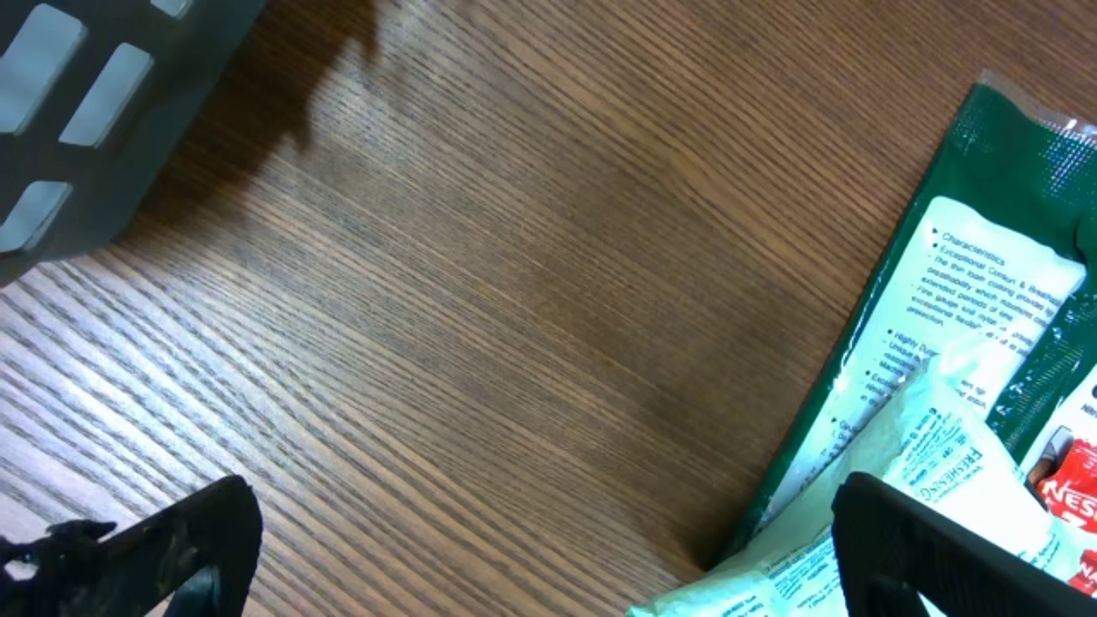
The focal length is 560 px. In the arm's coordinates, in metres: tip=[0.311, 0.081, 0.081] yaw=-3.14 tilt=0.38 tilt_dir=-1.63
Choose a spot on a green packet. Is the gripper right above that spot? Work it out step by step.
Green packet: at (981, 268)
Spot straight below the gripper: (541, 388)
Gap right in the image ≈ 0.139 m
Gap up in the image ≈ 0.042 m
Image right, in the arm's axes = (cos(yaw), sin(yaw)) = (cos(-3.14), sin(-3.14)) = (-1.000, -0.002)
Image up, in the arm's axes = (-sin(yaw), cos(yaw)) = (0.002, -1.000)
Move = gap right × image right + gap up × image up = 0.139 × (-1.000, -0.002) + 0.042 × (0.002, -1.000) = (-0.139, -0.042) m
Goal = tip + move = (0.311, 0.081) + (-0.139, -0.042) = (0.172, 0.039) m
Distance to move = √((-0.139)² + (-0.042)²) = 0.145 m
Lined up (within 0.02 m)? 0.145 ≥ 0.02, so no
